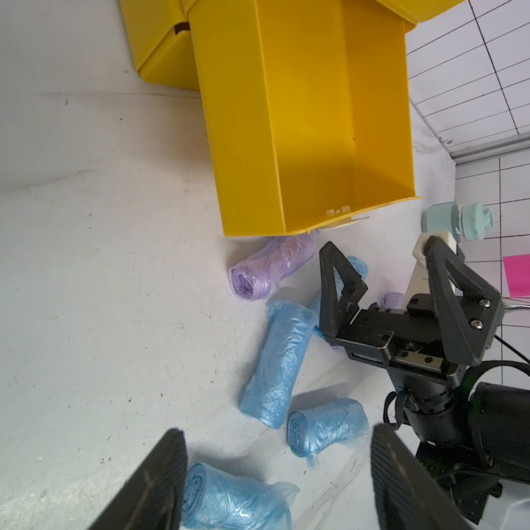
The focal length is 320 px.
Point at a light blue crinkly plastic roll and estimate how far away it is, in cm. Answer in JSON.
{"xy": [292, 319], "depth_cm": 31.9}
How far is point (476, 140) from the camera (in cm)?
76.7
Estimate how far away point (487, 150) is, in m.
0.784
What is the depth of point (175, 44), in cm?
20.4
